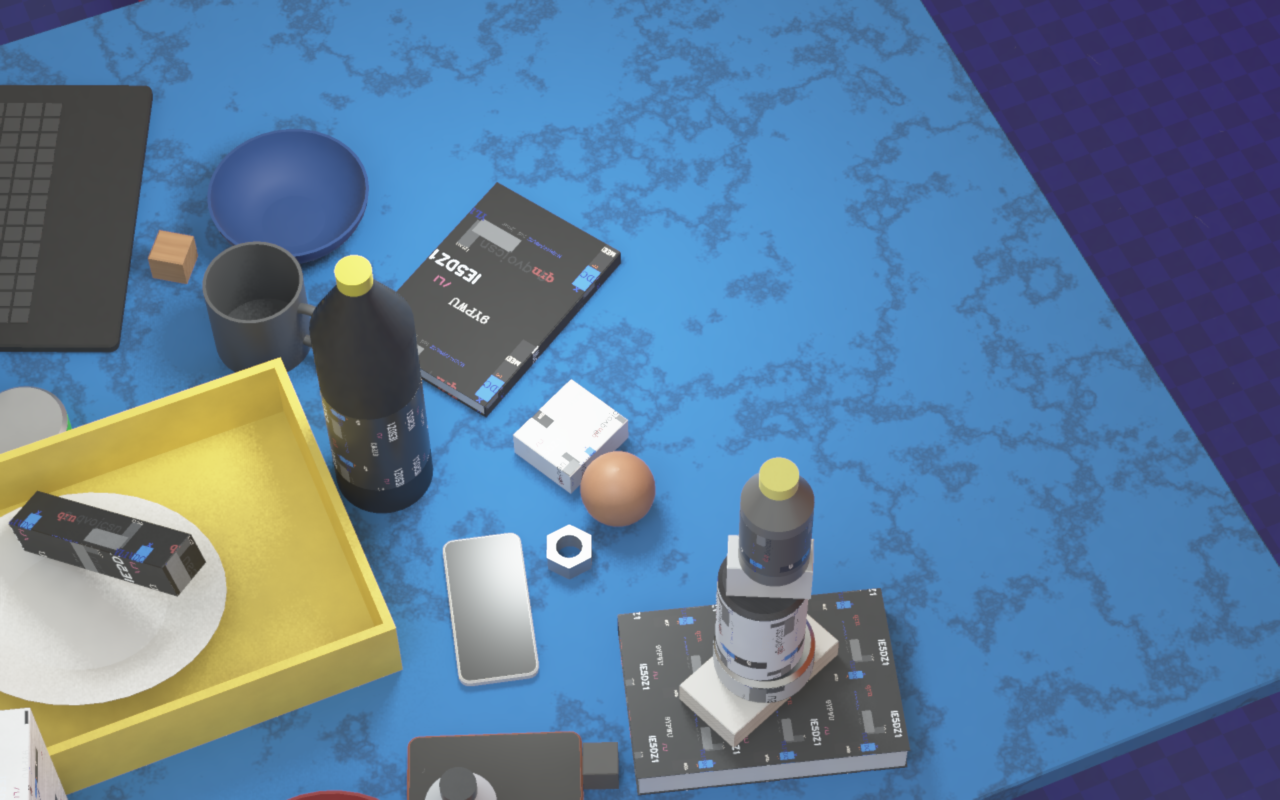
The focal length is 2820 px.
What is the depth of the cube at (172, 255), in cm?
264.4
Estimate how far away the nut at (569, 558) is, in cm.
260.7
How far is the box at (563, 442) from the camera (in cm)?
260.5
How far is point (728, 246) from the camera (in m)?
2.691
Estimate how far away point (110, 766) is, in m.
2.373
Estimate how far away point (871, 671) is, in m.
2.403
